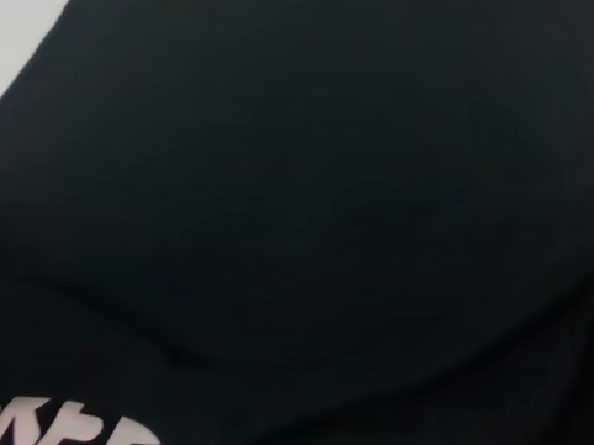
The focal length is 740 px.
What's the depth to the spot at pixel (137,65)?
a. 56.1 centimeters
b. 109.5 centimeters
a
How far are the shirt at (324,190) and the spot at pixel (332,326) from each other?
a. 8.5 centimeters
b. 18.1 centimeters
a
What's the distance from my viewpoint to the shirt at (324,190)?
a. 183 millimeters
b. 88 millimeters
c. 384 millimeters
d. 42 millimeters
c
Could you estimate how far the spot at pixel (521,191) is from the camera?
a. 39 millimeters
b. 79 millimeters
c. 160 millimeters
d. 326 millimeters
d
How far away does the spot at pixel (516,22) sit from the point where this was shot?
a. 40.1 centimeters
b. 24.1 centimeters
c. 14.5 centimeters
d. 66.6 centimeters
a
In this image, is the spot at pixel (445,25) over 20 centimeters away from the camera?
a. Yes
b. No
a
